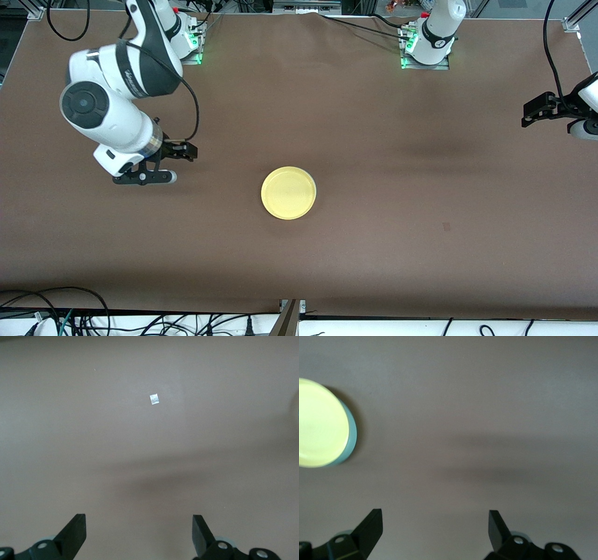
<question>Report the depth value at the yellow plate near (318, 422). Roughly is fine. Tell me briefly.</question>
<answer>Estimated at 40 cm.</answer>
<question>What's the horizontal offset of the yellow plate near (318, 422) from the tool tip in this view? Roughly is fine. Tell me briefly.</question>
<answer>28 cm to the left, more or less.</answer>
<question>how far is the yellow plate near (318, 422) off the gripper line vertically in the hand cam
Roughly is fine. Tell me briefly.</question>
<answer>9 cm up in the tool frame.</answer>
